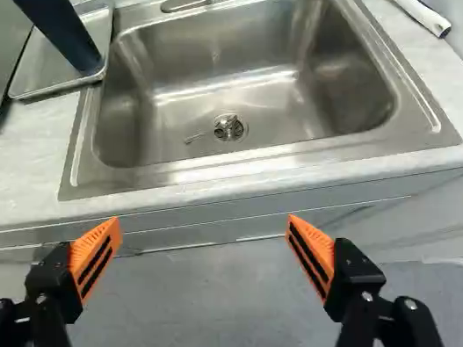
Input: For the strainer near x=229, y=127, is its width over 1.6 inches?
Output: yes
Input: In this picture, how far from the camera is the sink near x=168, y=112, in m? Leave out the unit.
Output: 0.663
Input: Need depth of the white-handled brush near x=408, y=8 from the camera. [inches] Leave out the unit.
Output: 15.5
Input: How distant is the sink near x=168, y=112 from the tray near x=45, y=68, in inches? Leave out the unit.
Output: 12.8
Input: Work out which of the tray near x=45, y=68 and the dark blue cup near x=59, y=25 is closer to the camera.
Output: dark blue cup
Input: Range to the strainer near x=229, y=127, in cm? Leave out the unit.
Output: 61.9
